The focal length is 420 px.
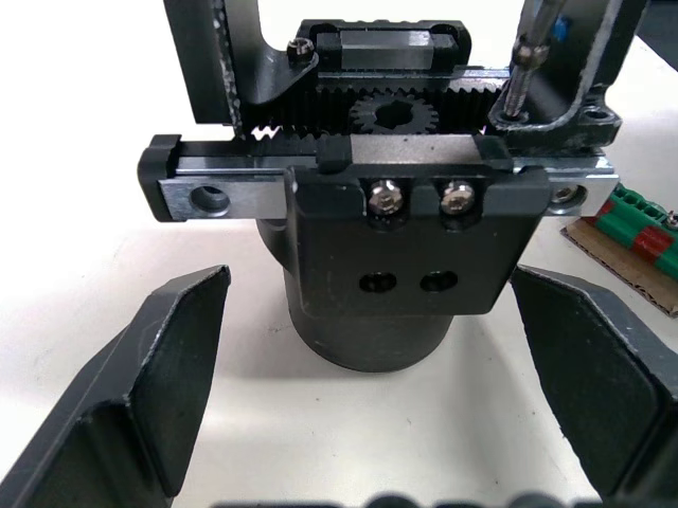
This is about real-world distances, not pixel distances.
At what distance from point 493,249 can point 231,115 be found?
0.044 metres

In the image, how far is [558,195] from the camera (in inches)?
2.75

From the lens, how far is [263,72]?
0.234 feet

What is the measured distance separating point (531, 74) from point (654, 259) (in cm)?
9.6

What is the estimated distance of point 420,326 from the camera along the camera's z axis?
0.297 feet

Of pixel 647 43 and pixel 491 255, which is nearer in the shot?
pixel 491 255

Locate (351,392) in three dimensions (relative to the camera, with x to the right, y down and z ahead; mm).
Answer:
(3, 34, 102)

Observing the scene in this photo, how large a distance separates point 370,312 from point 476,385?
0.048 meters

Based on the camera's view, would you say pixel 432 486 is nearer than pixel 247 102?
No

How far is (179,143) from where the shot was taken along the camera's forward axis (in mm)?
69

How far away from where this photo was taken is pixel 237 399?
100mm

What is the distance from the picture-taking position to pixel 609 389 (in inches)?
2.58

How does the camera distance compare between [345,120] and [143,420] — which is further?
[345,120]

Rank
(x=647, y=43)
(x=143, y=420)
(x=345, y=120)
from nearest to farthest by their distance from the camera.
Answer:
(x=143, y=420) → (x=345, y=120) → (x=647, y=43)

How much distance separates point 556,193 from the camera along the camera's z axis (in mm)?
70

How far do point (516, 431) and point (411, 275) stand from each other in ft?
0.187

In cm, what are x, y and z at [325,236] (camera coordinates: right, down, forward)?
(-0.2, -0.2, 6.1)

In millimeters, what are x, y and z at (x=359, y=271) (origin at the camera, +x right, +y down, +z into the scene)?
(3, 3, 66)

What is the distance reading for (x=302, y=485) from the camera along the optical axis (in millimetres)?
88

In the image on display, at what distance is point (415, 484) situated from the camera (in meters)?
0.089

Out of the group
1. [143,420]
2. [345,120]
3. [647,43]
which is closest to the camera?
[143,420]

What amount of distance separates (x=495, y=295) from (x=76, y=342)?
104 millimetres

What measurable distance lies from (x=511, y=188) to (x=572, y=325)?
3.5 cm
